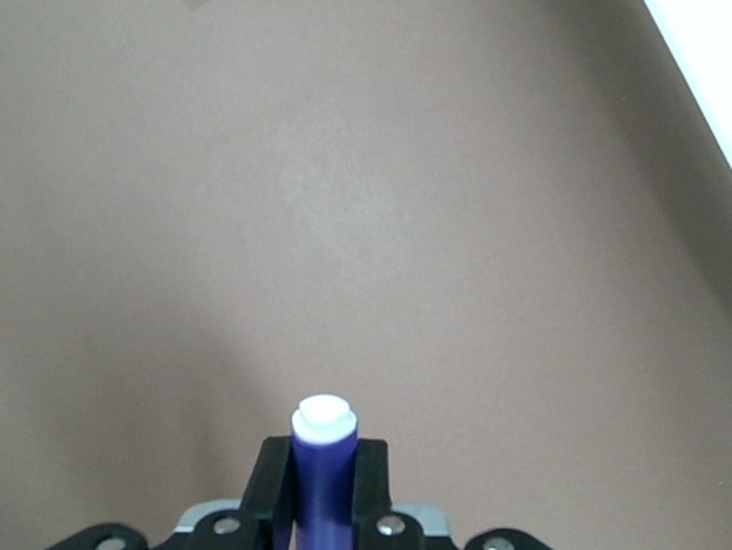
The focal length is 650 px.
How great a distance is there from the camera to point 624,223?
0.448 meters

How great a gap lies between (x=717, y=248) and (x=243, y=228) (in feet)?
1.096

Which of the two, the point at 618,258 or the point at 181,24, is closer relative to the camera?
the point at 181,24

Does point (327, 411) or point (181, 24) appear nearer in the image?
point (327, 411)

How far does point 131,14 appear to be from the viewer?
1.300 ft

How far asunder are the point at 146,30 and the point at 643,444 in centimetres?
43.2

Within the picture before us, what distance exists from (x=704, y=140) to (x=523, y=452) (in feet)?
0.841

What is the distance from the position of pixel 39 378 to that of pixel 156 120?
0.569 ft

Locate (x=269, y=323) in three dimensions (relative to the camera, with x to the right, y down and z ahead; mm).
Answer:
(-61, 30, 413)

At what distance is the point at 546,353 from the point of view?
441 millimetres

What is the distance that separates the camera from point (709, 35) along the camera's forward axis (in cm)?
46.2

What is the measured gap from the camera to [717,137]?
18.27 inches

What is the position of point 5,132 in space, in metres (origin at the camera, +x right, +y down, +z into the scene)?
(-0.221, -0.088, 0.387)

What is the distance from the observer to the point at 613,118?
0.445 metres

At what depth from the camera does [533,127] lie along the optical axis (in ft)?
1.433

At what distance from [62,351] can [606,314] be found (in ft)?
1.169

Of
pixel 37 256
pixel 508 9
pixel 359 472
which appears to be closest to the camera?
pixel 359 472

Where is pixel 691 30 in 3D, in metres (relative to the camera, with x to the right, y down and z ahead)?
(0.239, -0.179, 0.460)

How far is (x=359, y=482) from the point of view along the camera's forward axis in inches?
5.54

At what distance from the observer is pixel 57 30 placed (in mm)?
390

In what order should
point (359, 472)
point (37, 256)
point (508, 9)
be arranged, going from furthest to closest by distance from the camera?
point (508, 9), point (37, 256), point (359, 472)

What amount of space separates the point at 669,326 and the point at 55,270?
41.0 cm

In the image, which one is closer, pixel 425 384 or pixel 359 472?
pixel 359 472
